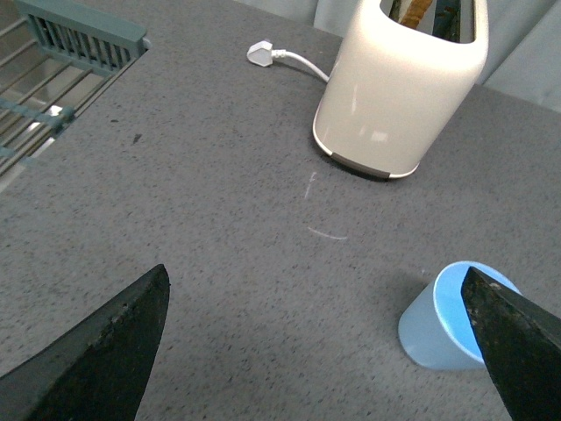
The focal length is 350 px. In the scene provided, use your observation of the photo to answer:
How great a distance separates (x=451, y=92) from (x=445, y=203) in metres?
0.15

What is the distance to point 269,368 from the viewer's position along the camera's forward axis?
283 mm

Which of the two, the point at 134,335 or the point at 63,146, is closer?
the point at 134,335

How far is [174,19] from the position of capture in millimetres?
544

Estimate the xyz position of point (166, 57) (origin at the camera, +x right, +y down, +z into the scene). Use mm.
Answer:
(-158, -221, 486)

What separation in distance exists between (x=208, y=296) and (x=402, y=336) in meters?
0.17

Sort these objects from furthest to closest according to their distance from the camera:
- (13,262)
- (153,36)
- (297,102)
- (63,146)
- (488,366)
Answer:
(153,36) > (297,102) > (63,146) > (13,262) > (488,366)

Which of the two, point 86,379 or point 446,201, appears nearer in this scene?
point 86,379

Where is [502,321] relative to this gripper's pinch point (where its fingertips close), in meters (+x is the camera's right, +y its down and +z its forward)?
(0.044, 0.007, -0.018)

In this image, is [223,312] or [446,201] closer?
[223,312]

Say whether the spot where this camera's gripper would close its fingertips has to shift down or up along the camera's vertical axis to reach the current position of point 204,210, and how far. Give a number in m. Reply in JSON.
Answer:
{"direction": "up", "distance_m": 0.024}

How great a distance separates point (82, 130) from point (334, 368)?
1.183 ft

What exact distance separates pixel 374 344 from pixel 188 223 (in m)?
0.21

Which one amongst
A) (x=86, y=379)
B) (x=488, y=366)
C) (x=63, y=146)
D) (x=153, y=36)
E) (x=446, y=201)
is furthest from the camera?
(x=153, y=36)

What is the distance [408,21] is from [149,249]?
305 mm

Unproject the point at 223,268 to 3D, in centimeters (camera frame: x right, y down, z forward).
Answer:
(-5.1, 4.9, 32.2)

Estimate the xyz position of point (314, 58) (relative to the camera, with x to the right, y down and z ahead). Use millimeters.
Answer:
(53, -245, 543)

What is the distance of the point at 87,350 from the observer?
2.61 inches

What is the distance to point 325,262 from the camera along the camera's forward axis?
1.127 ft

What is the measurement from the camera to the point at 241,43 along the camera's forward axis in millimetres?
534

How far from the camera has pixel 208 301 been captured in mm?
304

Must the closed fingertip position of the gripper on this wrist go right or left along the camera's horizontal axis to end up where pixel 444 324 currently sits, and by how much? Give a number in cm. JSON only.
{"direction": "right", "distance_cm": 10.4}

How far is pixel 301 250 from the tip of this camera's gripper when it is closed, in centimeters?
24.5

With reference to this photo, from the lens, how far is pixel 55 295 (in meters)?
0.29

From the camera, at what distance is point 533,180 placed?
1.528 feet

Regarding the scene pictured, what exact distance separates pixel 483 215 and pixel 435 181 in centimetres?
6.7

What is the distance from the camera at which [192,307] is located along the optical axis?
0.30 metres
